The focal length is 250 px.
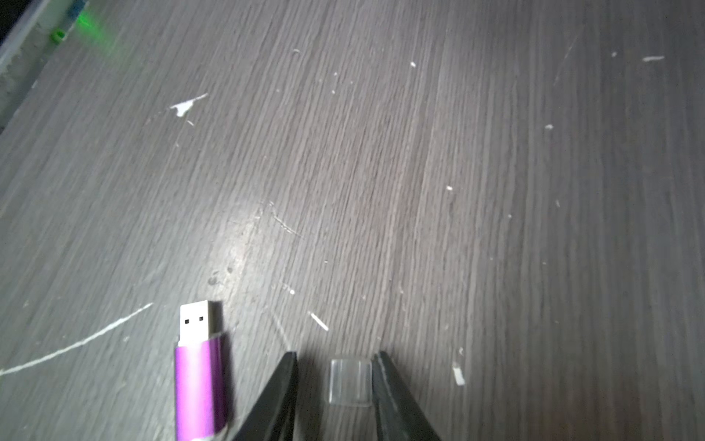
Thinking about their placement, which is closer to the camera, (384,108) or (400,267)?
(400,267)

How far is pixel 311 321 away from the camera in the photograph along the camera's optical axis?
0.337 feet

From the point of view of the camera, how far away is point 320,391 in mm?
96

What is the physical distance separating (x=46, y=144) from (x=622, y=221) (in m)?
0.288

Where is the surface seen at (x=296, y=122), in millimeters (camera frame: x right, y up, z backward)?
(-22, 48, -129)

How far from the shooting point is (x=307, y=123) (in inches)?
5.06

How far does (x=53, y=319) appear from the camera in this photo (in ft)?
0.364

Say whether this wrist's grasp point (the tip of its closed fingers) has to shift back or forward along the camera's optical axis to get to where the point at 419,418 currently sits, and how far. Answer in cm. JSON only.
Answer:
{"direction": "back", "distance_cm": 2.7}

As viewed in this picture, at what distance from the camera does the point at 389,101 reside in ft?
0.421

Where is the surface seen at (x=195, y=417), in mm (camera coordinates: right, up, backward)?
(-53, -67, -90)

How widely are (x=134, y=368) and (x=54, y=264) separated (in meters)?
0.066

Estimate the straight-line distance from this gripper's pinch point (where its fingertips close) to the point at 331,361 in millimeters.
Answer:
5

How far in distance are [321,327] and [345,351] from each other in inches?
0.51

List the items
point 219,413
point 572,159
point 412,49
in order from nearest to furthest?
point 219,413
point 572,159
point 412,49

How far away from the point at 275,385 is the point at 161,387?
59 mm

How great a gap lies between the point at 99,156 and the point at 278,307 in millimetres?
126

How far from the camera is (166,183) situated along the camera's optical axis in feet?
0.410

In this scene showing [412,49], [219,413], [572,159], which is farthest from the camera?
[412,49]

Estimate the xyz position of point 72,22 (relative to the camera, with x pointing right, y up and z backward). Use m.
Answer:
(-0.175, 0.123, -0.162)

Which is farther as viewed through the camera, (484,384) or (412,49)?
(412,49)

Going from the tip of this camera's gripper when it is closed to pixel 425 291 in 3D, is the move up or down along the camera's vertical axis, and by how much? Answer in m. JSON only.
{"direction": "up", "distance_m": 0.024}

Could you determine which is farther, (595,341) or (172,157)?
(172,157)

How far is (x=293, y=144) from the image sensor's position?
12.6 cm

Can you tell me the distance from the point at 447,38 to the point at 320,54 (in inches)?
2.80

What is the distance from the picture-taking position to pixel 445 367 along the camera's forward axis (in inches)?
3.75

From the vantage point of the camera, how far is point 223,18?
0.152 m

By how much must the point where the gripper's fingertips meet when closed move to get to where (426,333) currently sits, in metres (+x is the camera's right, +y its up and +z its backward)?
(0.034, 0.009, -0.004)
